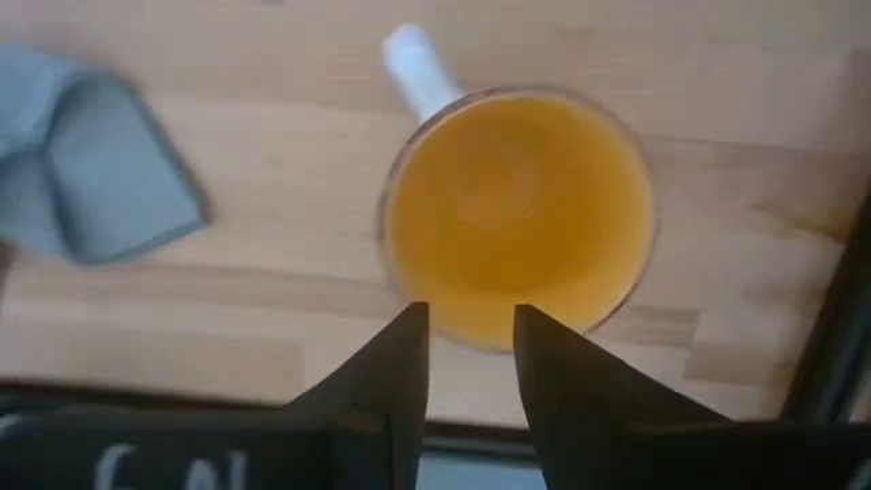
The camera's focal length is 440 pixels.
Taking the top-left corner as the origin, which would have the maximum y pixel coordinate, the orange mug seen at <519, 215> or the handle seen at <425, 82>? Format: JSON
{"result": "the orange mug"}
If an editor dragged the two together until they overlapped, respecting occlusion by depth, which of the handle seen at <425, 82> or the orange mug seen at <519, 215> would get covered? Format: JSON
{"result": "the orange mug"}
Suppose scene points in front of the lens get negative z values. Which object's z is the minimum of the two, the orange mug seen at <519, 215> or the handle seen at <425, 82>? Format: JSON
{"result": "the orange mug"}
